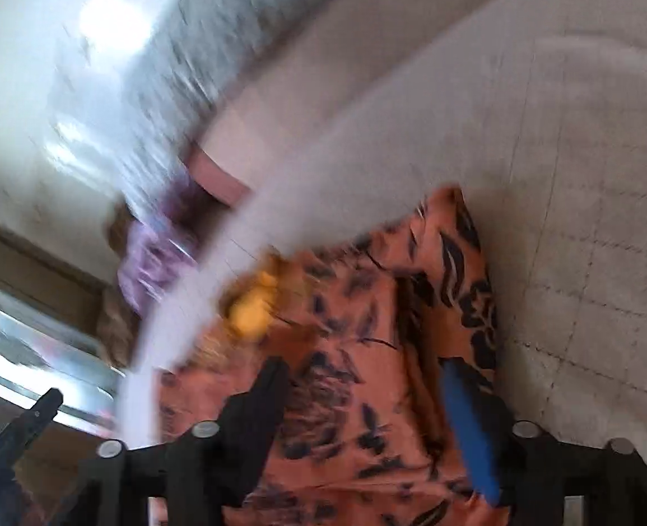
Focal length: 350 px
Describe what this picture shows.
A gripper with dark fingers is over an orange cloth with a black floral pattern, lying on a pale quilted surface with some blurry items in the background.

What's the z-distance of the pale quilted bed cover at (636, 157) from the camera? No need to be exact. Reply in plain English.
It's roughly 136 mm from the lens.

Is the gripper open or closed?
The gripper is open.

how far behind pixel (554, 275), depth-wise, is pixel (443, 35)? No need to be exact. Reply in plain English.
Estimated 230 mm.

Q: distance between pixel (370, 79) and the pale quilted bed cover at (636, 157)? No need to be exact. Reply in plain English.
Somewhere around 411 mm.

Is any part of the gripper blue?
Yes, part of one finger.

